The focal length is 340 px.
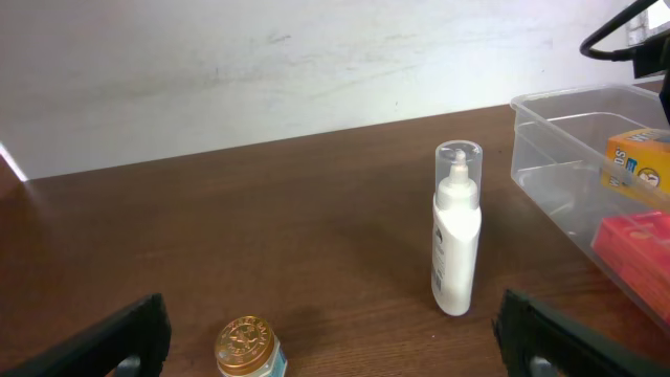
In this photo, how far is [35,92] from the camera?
1.825 feet

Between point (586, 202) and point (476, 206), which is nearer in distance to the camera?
point (476, 206)

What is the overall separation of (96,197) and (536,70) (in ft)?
2.535

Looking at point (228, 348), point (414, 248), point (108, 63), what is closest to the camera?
point (228, 348)

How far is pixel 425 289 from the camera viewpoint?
0.303 meters

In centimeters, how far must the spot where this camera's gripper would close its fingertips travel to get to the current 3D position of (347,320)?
20.7

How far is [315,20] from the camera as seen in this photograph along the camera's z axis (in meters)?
0.531

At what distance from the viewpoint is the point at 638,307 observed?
26.1 centimetres

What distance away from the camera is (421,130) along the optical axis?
0.580 metres

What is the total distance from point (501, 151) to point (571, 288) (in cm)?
24.9

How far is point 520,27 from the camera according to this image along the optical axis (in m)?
0.557

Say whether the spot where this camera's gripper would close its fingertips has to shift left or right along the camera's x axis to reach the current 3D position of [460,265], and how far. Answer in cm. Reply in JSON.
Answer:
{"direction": "right", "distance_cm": 8.8}

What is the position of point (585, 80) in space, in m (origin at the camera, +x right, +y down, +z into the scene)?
(0.456, -0.200, 0.613)

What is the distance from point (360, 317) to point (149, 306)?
22.8 cm

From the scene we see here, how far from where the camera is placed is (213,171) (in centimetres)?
56.0

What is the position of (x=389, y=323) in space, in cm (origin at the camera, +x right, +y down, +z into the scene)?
(4.4, 11.0, 27.9)

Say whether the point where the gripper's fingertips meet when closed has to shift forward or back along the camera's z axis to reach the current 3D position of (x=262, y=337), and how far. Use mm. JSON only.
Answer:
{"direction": "forward", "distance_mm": 129}

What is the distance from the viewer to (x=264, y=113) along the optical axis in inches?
23.74

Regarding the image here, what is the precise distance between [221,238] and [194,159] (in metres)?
0.259

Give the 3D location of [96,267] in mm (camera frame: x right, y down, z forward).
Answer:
(-278, 91, 391)

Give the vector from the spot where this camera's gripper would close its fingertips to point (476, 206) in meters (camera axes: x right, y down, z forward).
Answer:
(0.097, -0.022, 0.135)

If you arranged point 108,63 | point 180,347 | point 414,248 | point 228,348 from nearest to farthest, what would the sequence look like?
point 228,348
point 180,347
point 414,248
point 108,63

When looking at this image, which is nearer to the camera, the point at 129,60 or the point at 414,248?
the point at 414,248

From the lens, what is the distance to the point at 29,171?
62.4 centimetres

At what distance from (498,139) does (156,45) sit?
55.5cm

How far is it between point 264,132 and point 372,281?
15.51 inches

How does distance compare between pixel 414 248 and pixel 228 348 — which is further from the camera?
pixel 414 248
